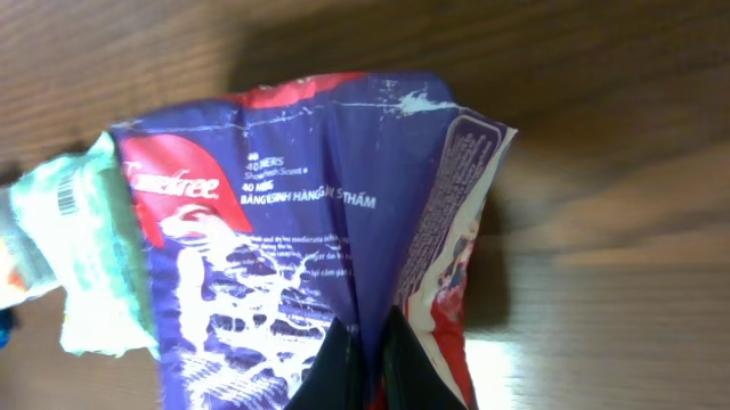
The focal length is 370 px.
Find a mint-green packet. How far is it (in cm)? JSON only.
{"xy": [70, 197], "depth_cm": 19.0}
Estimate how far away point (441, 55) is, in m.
0.13
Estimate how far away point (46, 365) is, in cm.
30.7
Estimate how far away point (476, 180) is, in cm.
10.0
